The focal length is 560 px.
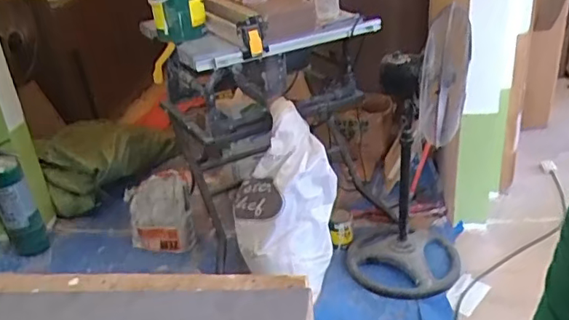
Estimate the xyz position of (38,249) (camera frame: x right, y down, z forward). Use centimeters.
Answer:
(-111.4, 40.8, 252.3)

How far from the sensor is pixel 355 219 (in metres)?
2.334

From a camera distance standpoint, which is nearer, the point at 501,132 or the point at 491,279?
the point at 491,279

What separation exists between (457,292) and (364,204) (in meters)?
0.616

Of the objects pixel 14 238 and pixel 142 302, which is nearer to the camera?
pixel 142 302

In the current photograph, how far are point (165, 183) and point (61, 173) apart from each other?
0.715 metres

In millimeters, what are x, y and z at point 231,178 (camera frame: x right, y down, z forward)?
(-230, 80, 2392)

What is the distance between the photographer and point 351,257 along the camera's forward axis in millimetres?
2115

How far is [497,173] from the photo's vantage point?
7.959ft

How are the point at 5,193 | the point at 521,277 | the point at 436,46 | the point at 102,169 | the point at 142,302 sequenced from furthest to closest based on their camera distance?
the point at 102,169
the point at 5,193
the point at 521,277
the point at 436,46
the point at 142,302

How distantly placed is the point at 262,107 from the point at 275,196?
1.056ft

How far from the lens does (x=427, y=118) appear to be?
1650 millimetres

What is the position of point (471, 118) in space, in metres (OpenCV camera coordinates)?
(0.721, -0.161, 2.140)

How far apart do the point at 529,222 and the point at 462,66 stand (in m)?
0.967

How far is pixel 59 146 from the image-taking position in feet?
8.596

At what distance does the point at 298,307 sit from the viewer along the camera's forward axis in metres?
0.812

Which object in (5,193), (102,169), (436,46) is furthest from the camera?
(102,169)

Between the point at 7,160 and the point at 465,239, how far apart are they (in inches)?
72.93

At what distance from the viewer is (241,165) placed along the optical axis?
2.362 metres

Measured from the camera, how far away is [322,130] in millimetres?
2444

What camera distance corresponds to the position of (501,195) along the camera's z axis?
2478 mm

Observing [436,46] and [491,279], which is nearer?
[436,46]

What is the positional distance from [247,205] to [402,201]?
77.9cm
